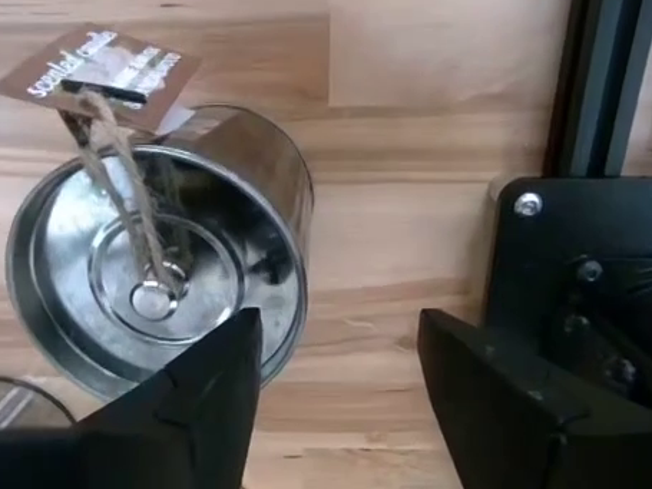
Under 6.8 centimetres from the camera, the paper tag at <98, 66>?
No

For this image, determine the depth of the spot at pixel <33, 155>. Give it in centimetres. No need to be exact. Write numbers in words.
Nineteen centimetres

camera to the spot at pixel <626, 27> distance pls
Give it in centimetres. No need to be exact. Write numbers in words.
Sixteen centimetres

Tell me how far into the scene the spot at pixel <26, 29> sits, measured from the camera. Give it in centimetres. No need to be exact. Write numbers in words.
Eighteen centimetres

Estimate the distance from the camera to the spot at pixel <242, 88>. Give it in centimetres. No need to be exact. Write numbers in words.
Eighteen centimetres

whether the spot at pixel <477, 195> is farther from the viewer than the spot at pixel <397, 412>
No

